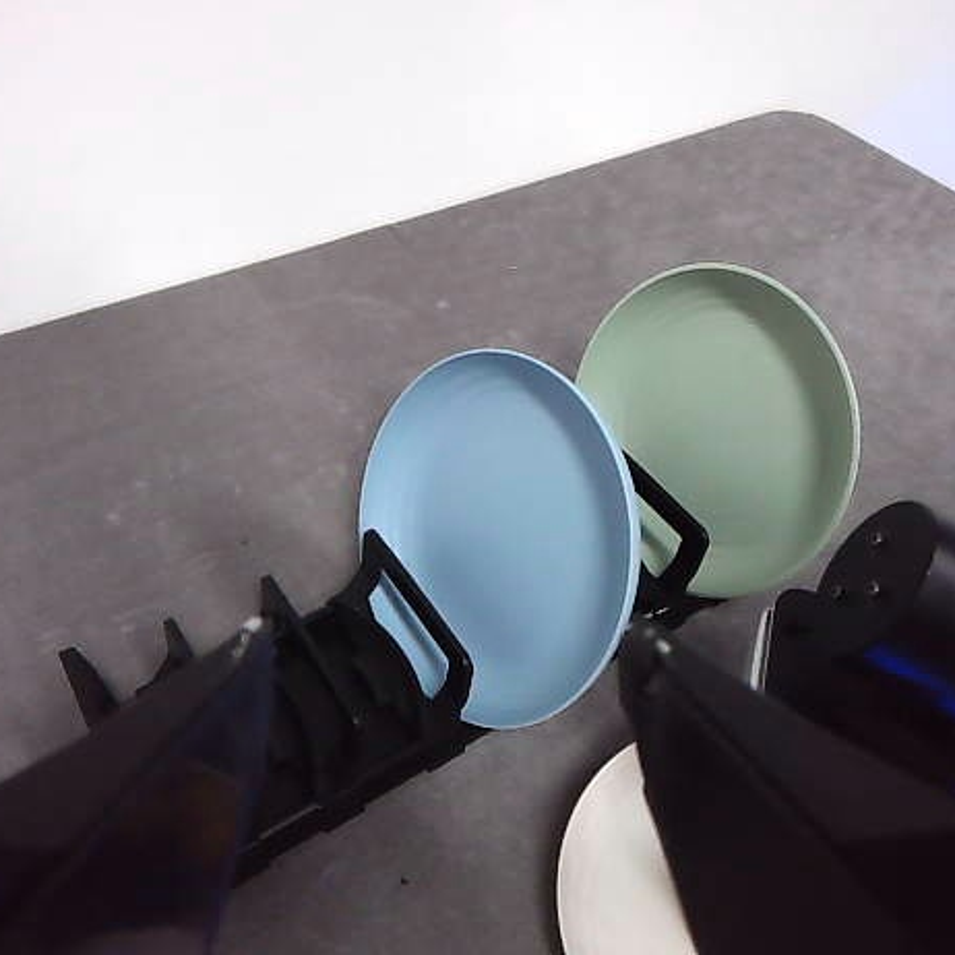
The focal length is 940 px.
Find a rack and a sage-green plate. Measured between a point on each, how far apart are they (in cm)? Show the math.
Rack: at (329, 707), depth ≈ 52.4 cm
Sage-green plate: at (734, 418), depth ≈ 57.7 cm
Difference across the image ≈ 29.2 cm
Depth difference = 57.7 − 52.4 = 5.3 cm
Distance = √(difference across the image² + depth difference²) = √(29.2² + 5.3²) = 29.7 cm
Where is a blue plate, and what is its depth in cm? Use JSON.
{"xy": [499, 534], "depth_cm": 53.2}
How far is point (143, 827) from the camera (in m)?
0.089
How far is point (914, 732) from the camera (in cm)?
29.2
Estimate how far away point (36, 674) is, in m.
0.550
